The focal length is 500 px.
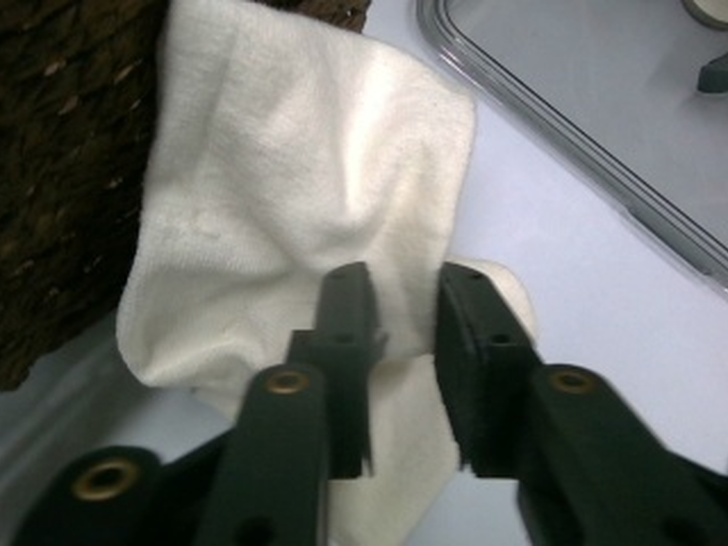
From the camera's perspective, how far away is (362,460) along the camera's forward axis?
0.248ft

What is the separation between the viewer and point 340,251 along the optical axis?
3.83 inches

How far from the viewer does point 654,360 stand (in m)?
0.178

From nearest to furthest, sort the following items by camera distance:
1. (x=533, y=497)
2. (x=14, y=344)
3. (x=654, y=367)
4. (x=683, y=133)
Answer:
(x=533, y=497) < (x=14, y=344) < (x=654, y=367) < (x=683, y=133)

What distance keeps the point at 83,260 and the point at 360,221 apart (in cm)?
7.3

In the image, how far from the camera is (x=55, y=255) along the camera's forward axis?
11.2 centimetres

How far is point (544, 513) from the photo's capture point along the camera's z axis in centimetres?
6.9

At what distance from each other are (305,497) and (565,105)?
20.8 centimetres

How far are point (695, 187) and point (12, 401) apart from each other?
0.258m

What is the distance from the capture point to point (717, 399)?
178 mm

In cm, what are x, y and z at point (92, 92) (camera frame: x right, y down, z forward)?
(-4.6, -3.1, 8.2)

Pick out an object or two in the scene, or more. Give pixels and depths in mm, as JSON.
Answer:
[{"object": "white cloth", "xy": [294, 194], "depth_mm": 89}]

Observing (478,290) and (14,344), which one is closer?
(478,290)

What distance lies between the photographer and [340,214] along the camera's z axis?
0.306 feet

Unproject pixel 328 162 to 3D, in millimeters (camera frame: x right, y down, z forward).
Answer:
(-7, -20, 91)

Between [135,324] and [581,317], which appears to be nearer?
[135,324]

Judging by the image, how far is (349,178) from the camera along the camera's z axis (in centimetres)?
9.5

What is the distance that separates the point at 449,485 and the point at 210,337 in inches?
3.46
